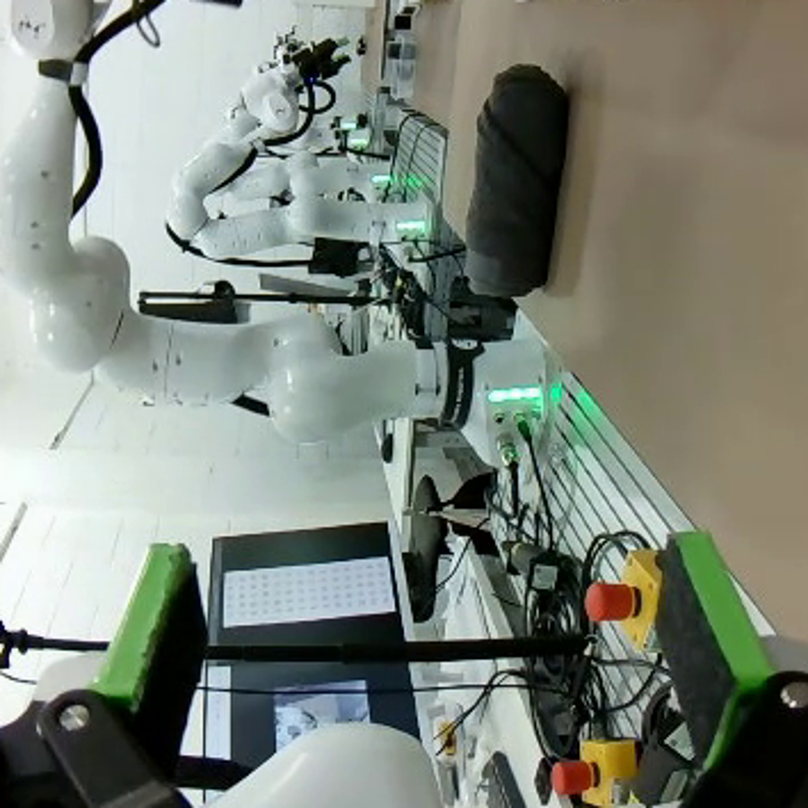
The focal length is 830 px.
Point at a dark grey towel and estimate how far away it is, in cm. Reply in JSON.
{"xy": [526, 110], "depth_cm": 70.4}
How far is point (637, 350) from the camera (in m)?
0.573
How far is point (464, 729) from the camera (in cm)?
134.5
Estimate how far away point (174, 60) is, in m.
4.536
